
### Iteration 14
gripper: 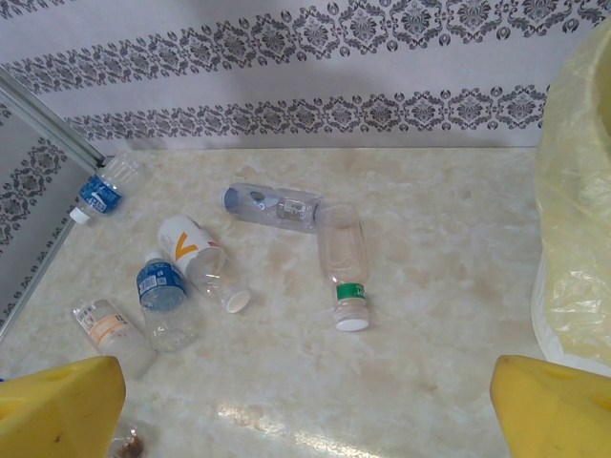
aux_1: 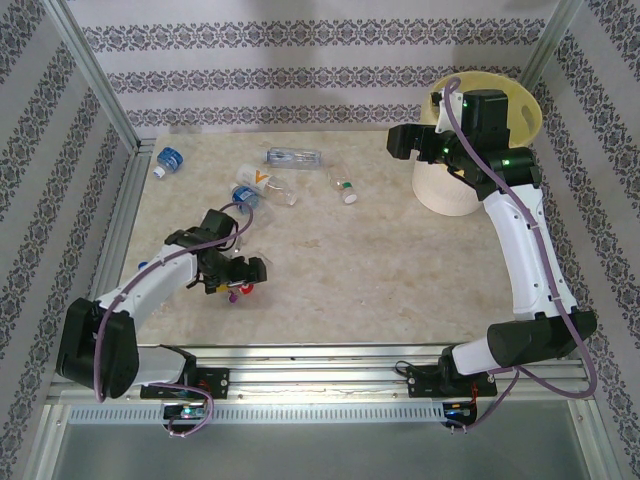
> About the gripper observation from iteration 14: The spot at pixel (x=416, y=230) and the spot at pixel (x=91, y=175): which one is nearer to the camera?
the spot at pixel (x=416, y=230)

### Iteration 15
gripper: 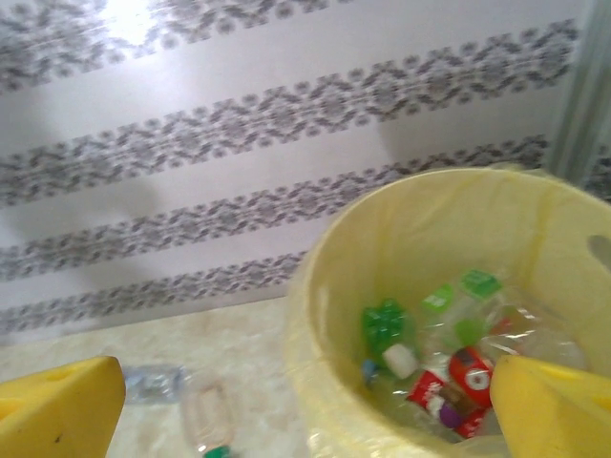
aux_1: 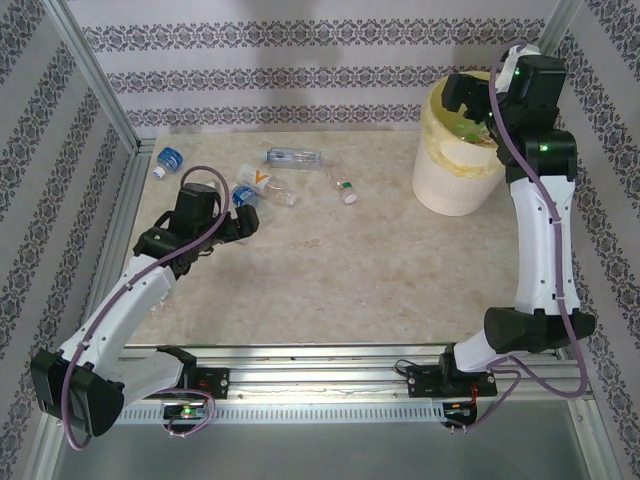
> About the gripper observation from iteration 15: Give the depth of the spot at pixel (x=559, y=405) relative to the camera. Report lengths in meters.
0.072 m
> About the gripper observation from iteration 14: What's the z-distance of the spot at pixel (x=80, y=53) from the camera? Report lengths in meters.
0.602 m
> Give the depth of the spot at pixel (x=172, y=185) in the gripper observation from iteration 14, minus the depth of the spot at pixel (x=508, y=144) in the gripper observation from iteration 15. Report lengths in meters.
0.246 m
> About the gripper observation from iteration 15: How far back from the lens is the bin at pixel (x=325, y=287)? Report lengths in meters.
0.339 m
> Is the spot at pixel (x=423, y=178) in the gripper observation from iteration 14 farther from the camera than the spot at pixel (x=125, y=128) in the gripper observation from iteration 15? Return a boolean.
true
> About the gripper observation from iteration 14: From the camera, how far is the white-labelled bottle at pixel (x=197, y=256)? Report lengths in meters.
0.529 m
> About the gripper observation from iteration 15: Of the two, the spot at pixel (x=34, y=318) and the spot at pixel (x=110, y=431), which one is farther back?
the spot at pixel (x=34, y=318)
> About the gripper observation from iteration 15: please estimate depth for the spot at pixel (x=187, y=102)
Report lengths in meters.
0.420 m
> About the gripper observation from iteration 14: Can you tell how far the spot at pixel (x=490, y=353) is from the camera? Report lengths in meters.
0.408 m
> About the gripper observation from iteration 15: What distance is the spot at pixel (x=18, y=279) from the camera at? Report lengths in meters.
0.611 m
